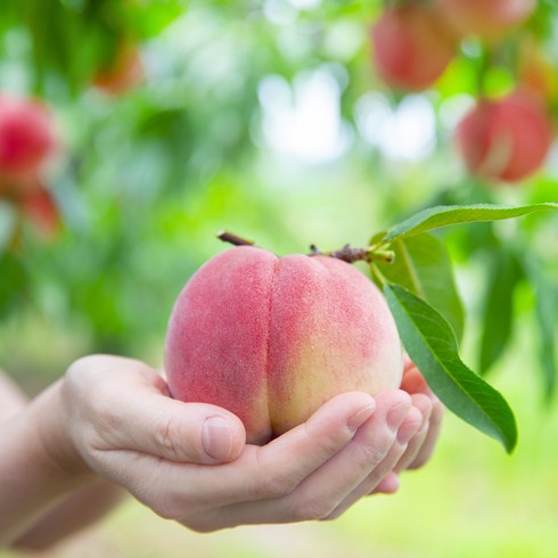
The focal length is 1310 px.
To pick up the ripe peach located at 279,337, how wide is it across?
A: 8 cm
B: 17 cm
A: 8 cm
